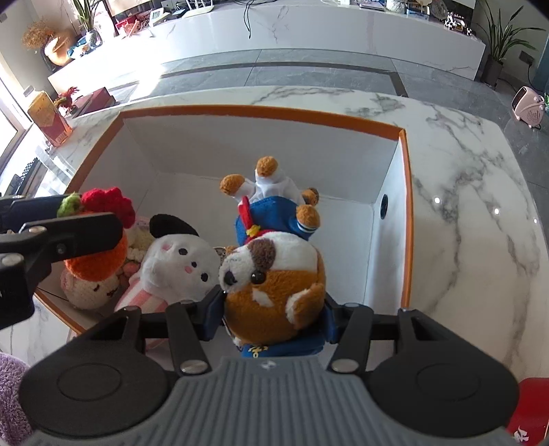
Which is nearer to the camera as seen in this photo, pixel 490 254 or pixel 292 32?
pixel 490 254

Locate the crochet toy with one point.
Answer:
(103, 254)

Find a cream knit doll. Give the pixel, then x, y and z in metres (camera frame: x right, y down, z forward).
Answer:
(91, 290), at (-0.161, 0.053, 0.187)

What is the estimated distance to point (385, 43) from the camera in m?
1.081

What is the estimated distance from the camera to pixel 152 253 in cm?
19.4

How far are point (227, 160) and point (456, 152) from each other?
0.333m

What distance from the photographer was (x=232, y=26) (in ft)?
3.774

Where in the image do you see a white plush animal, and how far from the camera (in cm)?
(182, 264), 19.4 cm

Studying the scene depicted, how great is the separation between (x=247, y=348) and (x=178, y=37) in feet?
5.889

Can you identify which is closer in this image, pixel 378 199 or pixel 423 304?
pixel 423 304

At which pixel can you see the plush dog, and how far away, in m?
(275, 281), 0.113 m

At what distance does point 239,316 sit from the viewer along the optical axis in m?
0.112

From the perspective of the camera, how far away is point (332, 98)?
0.370 meters

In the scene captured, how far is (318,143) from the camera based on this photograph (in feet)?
0.706

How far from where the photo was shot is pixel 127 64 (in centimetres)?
137.5

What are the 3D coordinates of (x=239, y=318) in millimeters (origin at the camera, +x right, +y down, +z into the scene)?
(-14, 39, 112)

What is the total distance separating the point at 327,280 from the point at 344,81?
114.3 cm

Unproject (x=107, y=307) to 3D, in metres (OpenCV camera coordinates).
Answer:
(-0.166, 0.077, 0.216)

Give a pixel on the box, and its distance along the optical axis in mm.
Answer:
(407, 213), 146 mm

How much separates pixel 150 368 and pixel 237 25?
1.660 m

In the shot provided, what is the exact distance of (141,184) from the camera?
305 millimetres

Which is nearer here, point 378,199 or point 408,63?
point 378,199
